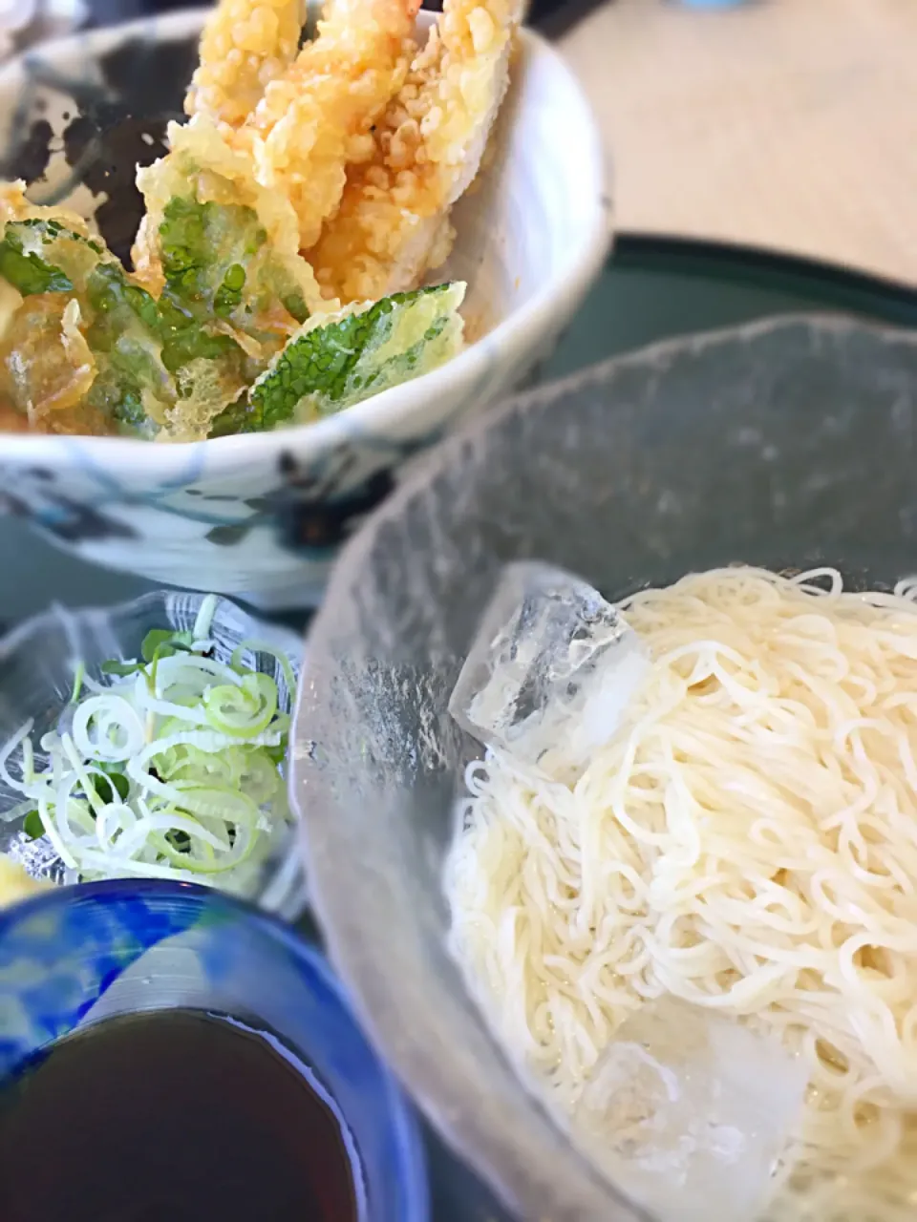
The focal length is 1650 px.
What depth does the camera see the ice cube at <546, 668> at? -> 25.7 cm.
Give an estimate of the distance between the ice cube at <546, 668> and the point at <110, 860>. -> 7.6 cm.
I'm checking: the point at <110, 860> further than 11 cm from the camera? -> Yes.
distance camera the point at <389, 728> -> 23.3 cm.
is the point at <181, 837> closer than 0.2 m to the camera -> No.
